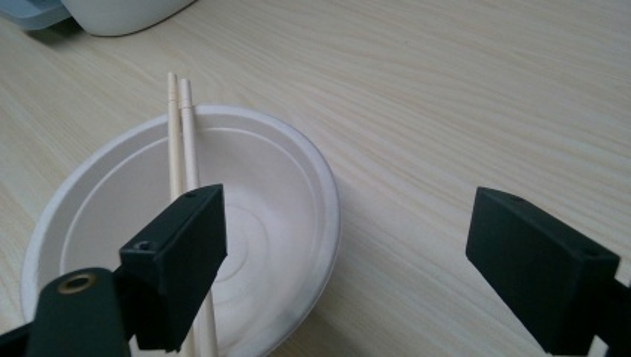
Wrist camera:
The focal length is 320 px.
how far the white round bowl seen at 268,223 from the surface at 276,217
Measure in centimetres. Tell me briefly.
Straight line: 0.5 cm.
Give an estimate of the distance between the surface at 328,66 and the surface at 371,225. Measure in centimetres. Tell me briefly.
It comes to 14.2 cm.
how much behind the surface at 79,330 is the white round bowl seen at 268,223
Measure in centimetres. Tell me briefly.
Roughly 13.4 cm.
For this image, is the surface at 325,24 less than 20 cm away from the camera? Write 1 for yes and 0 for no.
0
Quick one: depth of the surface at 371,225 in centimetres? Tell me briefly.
It's roughly 18.2 cm from the lens.
